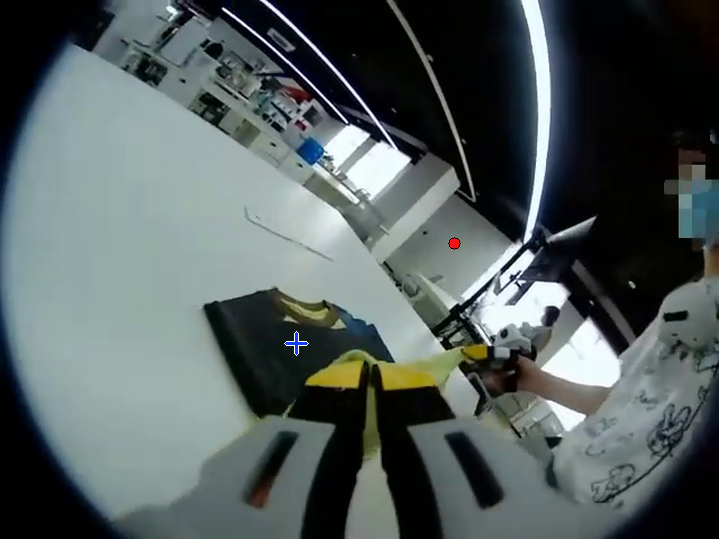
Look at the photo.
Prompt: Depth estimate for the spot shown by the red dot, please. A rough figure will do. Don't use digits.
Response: Five hundred sixteen centimetres

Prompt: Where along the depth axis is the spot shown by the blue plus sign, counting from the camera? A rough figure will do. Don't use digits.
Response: Twenty-seven centimetres

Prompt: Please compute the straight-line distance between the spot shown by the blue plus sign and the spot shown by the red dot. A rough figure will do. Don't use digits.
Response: Five hundred thirty-two centimetres

